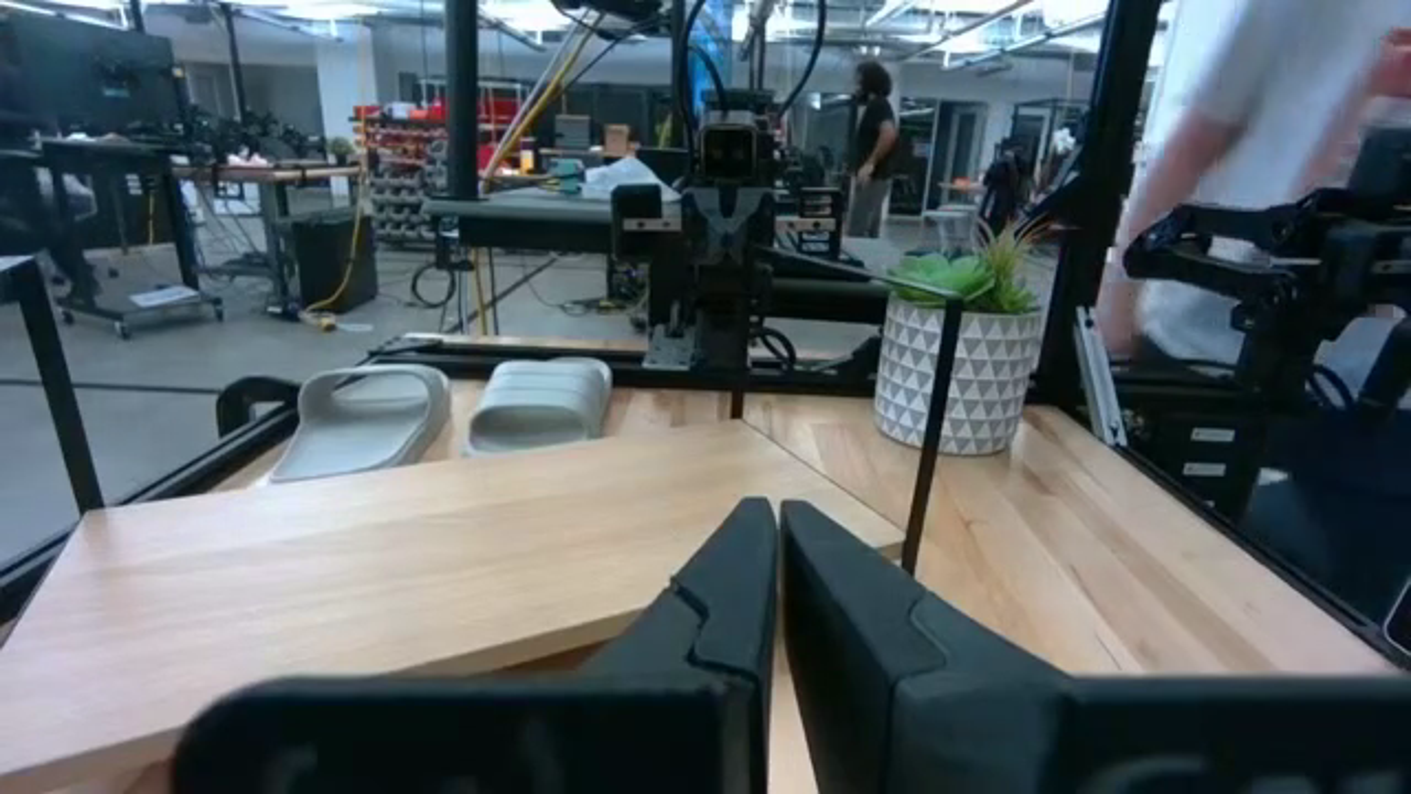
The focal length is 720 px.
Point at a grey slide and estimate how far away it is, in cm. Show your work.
Position in the image: (375, 409)
Edge pixels: (298, 427), (449, 406)
Apparent span = sqrt((449 - 298)^2 + (427 - 406)^2) = 152 px
Actual span: about 11.1 cm
Depth = focal length * actual span / apparent span = 720 * 11.1 / 152 = 52.6 cm
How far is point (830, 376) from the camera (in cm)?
74.2
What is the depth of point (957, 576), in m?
0.448
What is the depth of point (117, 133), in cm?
329.7
